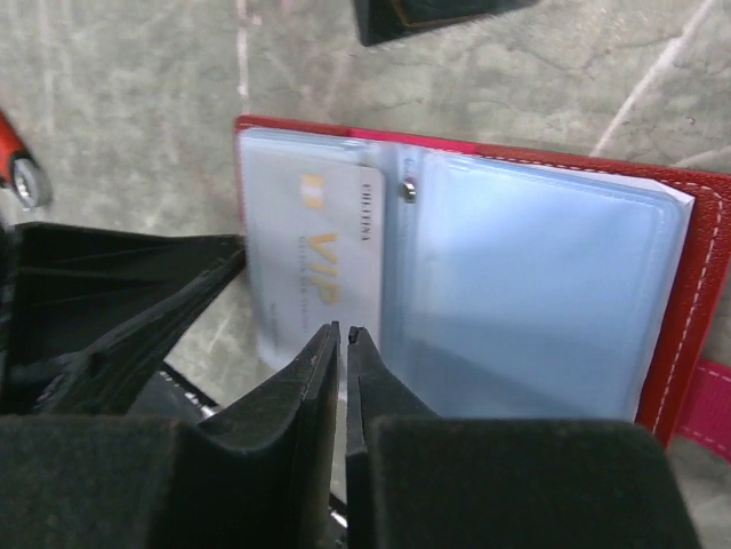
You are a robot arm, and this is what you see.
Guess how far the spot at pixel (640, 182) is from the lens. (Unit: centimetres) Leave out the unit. 10.5
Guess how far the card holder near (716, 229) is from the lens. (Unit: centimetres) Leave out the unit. 10.1
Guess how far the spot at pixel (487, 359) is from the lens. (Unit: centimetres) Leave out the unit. 13.8
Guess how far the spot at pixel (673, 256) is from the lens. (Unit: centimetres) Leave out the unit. 10.2
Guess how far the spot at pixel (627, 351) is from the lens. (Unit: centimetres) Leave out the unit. 11.2
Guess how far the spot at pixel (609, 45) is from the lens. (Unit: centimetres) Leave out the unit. 10.5
